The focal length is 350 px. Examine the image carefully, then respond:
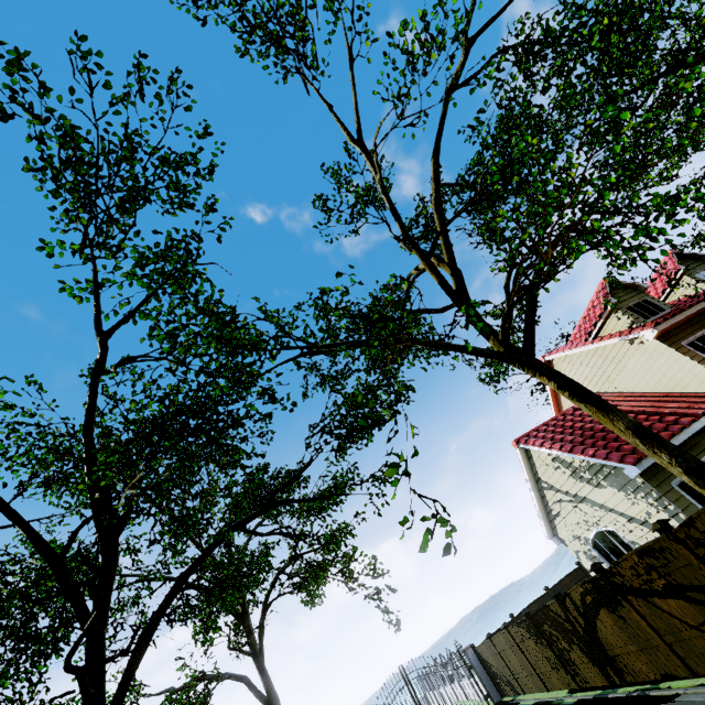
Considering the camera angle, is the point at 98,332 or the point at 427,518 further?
the point at 98,332

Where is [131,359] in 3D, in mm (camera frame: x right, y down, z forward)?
(-3590, 116, 5730)

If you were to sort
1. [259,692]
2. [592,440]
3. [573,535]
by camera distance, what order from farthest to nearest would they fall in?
1. [259,692]
2. [573,535]
3. [592,440]

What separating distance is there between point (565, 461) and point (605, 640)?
208 inches

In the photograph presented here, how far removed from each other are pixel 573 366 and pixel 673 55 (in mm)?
12158

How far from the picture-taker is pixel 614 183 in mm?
6574

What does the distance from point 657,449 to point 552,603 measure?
21.1 ft

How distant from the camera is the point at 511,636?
1451 cm

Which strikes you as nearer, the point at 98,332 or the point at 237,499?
the point at 98,332

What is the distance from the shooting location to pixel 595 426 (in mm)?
13258

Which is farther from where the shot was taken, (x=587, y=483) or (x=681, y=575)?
(x=587, y=483)

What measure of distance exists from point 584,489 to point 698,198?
1038 cm

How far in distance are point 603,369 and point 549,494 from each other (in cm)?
611

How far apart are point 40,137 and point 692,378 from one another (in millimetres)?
18554

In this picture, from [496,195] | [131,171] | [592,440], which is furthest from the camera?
[592,440]

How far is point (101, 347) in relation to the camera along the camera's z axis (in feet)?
18.5

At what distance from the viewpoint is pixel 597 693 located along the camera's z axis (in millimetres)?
10156

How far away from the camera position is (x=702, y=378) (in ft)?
41.3

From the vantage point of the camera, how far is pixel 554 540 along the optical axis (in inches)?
587

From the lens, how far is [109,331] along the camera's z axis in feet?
18.2

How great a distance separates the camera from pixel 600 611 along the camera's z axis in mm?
9258

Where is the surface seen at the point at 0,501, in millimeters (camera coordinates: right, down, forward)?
(-5628, 2387, 5637)

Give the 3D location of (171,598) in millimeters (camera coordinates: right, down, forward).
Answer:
(-2936, 3989, 5711)
